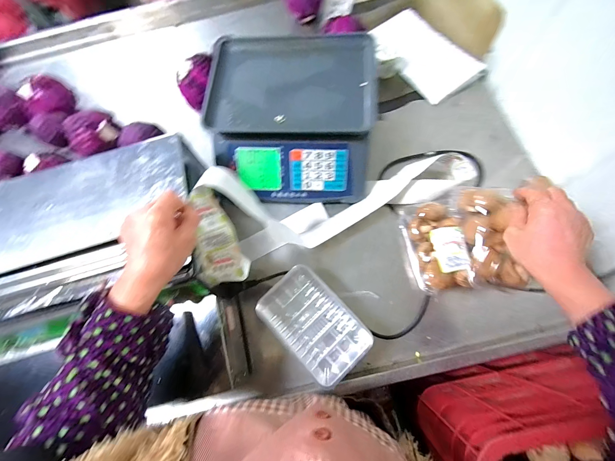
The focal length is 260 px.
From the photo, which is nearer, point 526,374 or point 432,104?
point 526,374

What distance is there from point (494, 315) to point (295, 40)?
0.690 metres

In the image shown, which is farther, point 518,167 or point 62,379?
point 518,167

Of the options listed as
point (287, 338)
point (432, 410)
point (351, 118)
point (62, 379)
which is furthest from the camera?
point (351, 118)

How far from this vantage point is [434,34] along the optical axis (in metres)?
0.662

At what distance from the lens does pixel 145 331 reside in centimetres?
27.6

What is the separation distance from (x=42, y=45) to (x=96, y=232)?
31.22 inches

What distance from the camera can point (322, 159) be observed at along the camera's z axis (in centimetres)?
52.0

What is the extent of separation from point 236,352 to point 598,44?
2.526 ft

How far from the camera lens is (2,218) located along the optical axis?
17.25 inches

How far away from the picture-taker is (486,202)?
42.9cm

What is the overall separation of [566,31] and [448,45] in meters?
0.246

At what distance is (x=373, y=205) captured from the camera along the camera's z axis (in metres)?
0.529

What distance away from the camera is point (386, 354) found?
19.31 inches

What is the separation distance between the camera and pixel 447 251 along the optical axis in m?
0.462

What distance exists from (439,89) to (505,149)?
20.5cm

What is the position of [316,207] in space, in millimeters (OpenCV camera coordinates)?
(20, -50, 567)

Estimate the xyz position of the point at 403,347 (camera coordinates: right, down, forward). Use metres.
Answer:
(0.179, 0.218, 0.489)

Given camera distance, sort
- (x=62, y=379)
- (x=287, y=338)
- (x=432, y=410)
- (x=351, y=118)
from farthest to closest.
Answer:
1. (x=351, y=118)
2. (x=287, y=338)
3. (x=432, y=410)
4. (x=62, y=379)

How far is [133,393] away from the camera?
28.1cm

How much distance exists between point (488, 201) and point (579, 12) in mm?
344

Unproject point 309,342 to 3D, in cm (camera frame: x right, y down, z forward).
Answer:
(0.4, 19.1, 44.5)

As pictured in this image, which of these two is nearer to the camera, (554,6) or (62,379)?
(62,379)
